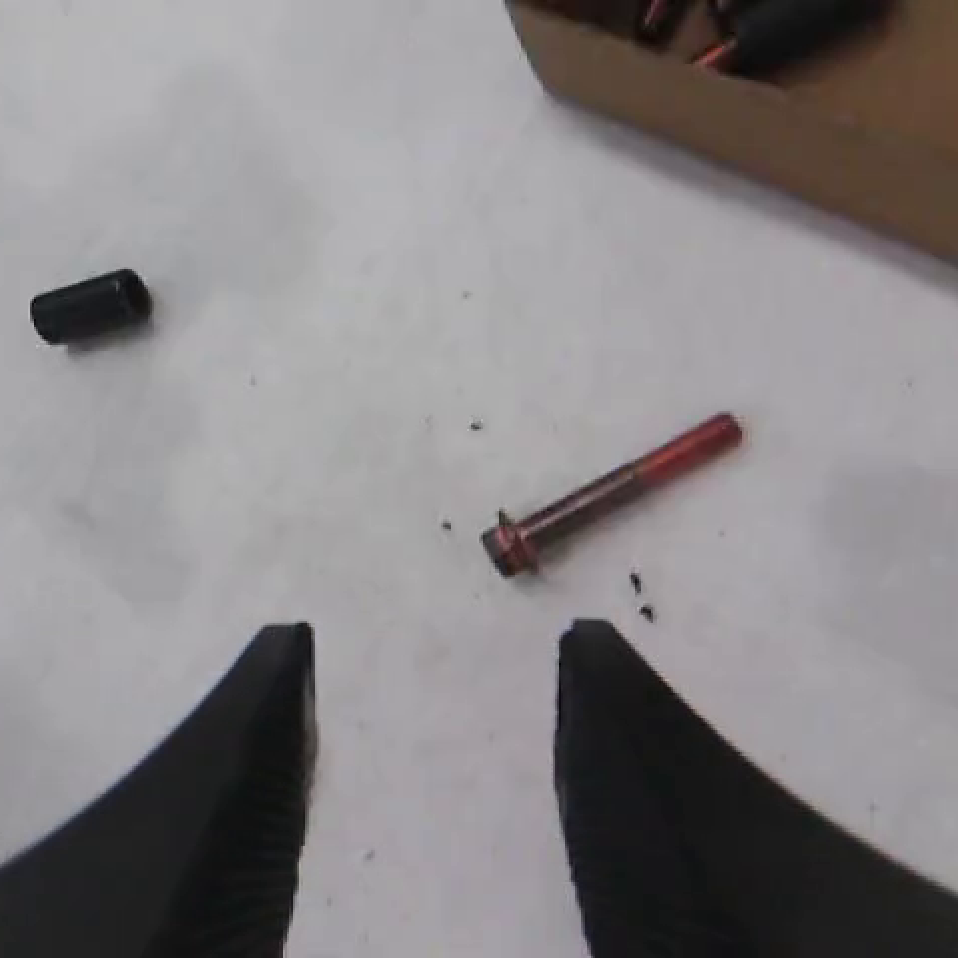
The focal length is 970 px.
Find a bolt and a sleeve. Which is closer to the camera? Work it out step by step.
Bolt: at (603, 493), depth ≈ 26.4 cm
Sleeve: at (92, 310), depth ≈ 31.4 cm
Compare the depths: 26.4 < 31.4
Closer: bolt
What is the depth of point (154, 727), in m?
0.30
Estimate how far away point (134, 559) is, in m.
0.31
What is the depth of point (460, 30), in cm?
32.0
